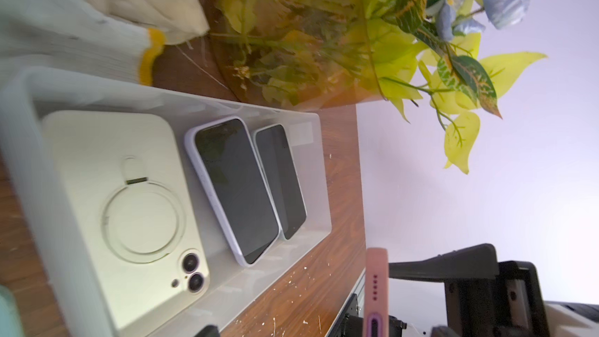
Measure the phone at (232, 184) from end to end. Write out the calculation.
Real size ≈ 15.4 cm
Edges: (210, 122), (259, 257)
Size in the image = √((259 − 210)² + (257 − 122)²) = 144 px
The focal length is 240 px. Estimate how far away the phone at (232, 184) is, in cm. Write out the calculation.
Distance from the camera = focal length × real size ÷ size in the image = 240 × 15.4 ÷ 144 = 25.7 cm
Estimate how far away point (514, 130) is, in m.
0.59
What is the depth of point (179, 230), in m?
0.21
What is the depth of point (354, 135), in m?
0.69
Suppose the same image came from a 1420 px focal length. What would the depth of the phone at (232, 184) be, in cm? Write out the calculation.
Distance from the camera = focal length × real size ÷ size in the image = 1420 × 15.4 ÷ 144 = 151.9 cm
